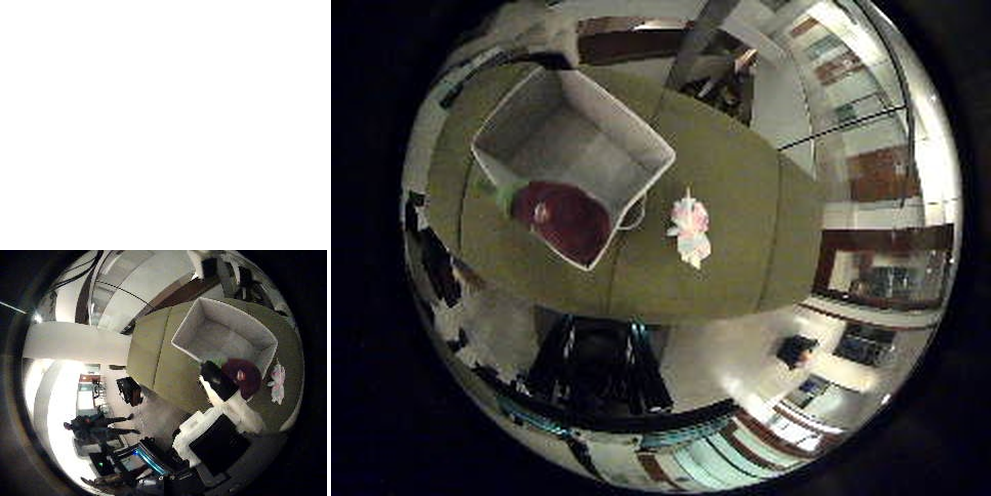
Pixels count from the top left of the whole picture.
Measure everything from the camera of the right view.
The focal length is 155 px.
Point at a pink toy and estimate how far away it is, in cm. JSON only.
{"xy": [688, 228], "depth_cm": 33.9}
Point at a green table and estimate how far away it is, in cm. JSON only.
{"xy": [744, 195], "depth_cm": 51.3}
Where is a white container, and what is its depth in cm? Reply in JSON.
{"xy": [630, 145], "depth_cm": 31.2}
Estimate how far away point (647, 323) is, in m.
0.379
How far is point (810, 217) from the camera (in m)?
0.713
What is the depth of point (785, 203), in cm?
61.2
